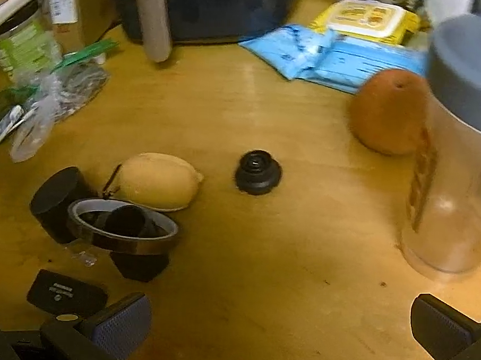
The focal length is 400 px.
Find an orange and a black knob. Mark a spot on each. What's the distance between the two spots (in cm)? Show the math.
Orange: pixel (386, 119), depth: about 32.6 cm
Black knob: pixel (257, 172), depth: about 33.0 cm
Offset in the image plane: about 11.8 cm
Depth offset = 33.0 - 32.6 = 0.4 cm
Straight-line distance = sqrt(offset in the image plane^2 + depth offset^2) = sqrt(11.8^2 + 0.4^2) = 11.8 cm
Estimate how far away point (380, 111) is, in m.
0.325
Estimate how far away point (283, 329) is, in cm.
26.5
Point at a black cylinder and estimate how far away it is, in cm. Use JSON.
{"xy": [57, 199], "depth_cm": 28.3}
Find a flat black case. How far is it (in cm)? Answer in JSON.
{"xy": [68, 292], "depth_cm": 27.1}
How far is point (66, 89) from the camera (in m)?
0.440
